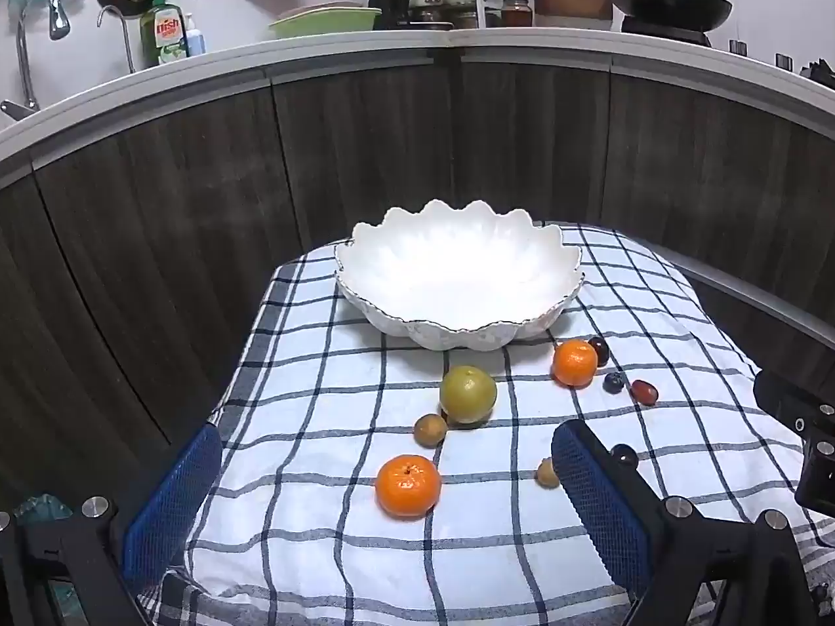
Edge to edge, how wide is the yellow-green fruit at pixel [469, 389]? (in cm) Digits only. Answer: 4.5
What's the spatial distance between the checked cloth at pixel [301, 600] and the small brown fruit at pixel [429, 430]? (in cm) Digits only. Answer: 16.1
